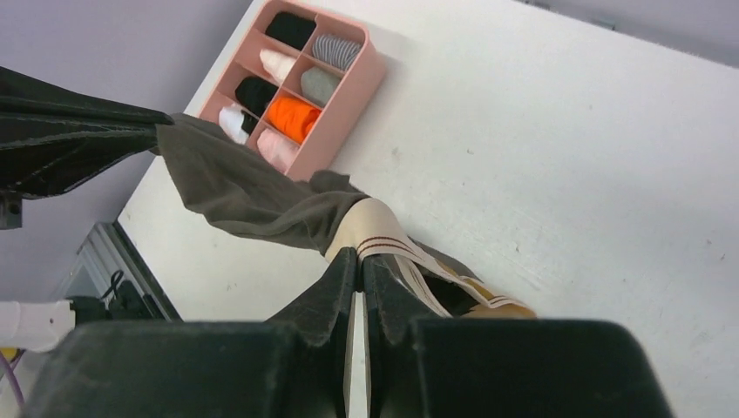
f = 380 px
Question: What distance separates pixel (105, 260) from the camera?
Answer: 794 mm

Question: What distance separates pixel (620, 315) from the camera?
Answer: 378 mm

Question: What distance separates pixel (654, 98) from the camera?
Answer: 405 mm

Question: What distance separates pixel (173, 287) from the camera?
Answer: 689 mm

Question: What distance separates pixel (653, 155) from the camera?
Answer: 395 mm

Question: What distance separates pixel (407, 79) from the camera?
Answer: 555 mm

